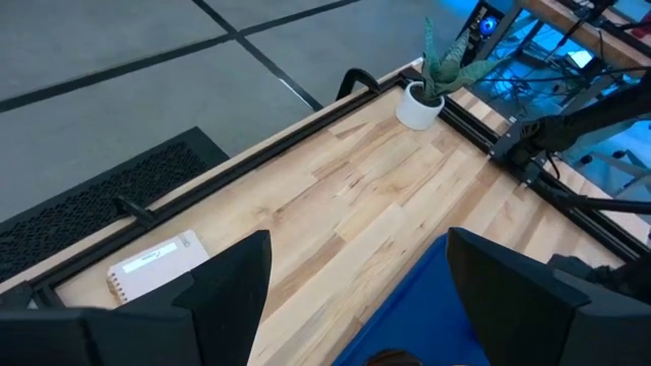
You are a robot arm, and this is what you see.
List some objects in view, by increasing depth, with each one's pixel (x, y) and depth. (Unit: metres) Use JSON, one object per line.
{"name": "spiral notebook", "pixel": [144, 271], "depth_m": 0.480}
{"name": "blue tray", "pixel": [424, 316], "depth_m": 0.557}
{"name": "black floor mat", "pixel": [35, 235], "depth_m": 0.729}
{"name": "potted green plant", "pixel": [421, 103], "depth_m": 0.795}

